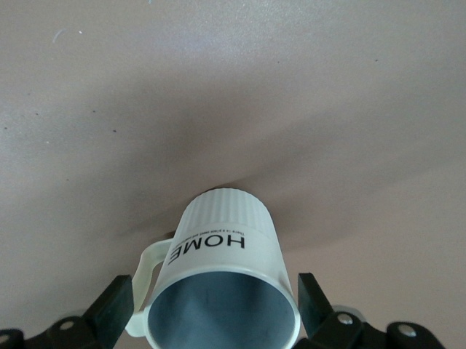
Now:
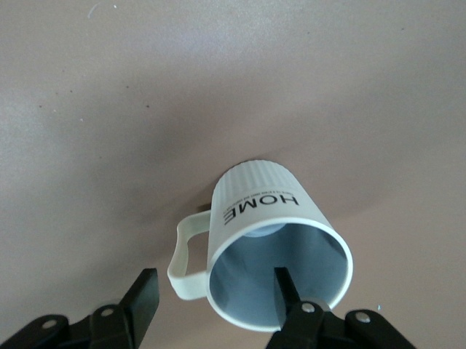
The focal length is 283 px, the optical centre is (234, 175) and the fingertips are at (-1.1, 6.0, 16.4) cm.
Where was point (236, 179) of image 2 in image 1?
[196, 210]
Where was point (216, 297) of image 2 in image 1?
[158, 336]
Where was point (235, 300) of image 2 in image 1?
[181, 339]
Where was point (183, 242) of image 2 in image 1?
[147, 269]
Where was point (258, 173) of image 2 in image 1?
[218, 205]
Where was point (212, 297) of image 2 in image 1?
[151, 337]
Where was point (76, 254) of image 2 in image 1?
[44, 274]
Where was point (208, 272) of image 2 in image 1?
[146, 313]
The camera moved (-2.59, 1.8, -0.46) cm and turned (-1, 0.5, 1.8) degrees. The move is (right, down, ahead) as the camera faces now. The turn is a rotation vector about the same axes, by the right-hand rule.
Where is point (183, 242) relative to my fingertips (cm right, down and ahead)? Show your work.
Same point in image 1: (147, 269)
Lens distortion: small
Without the rotation = (147, 269) rotated by (1, -0.5, -1.8) degrees = (148, 266)
Disparity in x = 148 − 183 = -35 px
Pixels from centre = 148 − 234 = -86 px
Depth = (focal length × move right − pixels from centre × move ahead) / disparity = (283 × (-2.59) − (-86) × (-0.46)) / (-35) = (-732.97 − 39.56) / (-35) = -772.53 / (-35) = 22.1 cm
Right of the camera = (x − centre x) × depth / focal length = (183 − 234) × 22.1 / 283 = -4.0 cm
Down from the camera = (y − centre y) × depth / focal length = (242 − 175) × 22.1 / 283 = 5.2 cm
Offset = (right, down, depth) − fingertips = (-4.0, 5.2, 22.1) − (-1.1, 6.0, 16.4) = (-2.9, -0.8, 5.7) cm
Between the fingers? no
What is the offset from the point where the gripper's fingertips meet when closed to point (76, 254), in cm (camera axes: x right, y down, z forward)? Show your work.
Same point in image 1: (44, 274)
Lens distortion: small
Without the rotation = (44, 274) rotated by (1, -0.5, -1.8) degrees = (45, 275)
Disparity in x = 45 − 76 = -31 px
Pixels from centre = 45 − 234 = -189 px
Depth = (focal length × move right − pixels from centre × move ahead) / disparity = (283 × (-2.59) − (-189) × (-0.46)) / (-31) = (-732.97 − 86.94) / (-31) = -819.91 / (-31) = 26.4 cm
Right of the camera ≈ -14.9 cm
Down from the camera ≈ 7.5 cm
Offset = (right, down, depth) − fingertips = (-14.9, 7.5, 26.4) − (-1.1, 6.0, 16.4) = (-13.8, 1.5, 10.0) cm
Between the fingers? no
